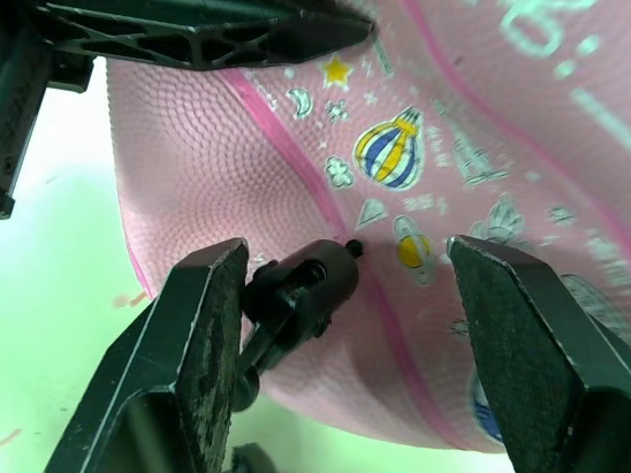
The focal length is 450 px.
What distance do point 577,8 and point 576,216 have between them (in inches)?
1.50

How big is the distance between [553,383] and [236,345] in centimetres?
5.6

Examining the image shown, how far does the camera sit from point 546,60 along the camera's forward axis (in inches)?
2.95

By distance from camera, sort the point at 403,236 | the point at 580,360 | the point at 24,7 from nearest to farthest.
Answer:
1. the point at 580,360
2. the point at 24,7
3. the point at 403,236

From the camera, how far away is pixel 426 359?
4.80 inches

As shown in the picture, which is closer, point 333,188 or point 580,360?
point 580,360

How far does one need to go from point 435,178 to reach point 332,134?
0.109ft

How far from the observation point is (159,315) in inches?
2.69

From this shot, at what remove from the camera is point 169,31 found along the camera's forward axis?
0.325 ft

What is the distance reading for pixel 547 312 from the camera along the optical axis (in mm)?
68

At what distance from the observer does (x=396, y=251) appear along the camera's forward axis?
0.130 meters

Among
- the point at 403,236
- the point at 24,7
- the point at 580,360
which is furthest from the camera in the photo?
the point at 403,236

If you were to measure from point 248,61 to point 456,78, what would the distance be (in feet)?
0.165

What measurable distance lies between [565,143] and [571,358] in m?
0.039

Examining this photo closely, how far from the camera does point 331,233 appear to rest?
0.144 meters

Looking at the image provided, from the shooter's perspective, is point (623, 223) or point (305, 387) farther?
point (305, 387)

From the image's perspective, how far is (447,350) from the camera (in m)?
0.117

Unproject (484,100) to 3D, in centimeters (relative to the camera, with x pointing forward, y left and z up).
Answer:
(9.0, -3.4, 2.7)

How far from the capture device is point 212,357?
0.237 ft

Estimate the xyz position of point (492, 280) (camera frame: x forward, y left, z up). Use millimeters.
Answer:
(85, -33, -8)

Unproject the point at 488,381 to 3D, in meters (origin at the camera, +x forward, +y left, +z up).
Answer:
(0.088, -0.033, -0.028)

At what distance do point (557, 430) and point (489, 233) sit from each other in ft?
0.166

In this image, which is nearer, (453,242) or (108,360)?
(108,360)
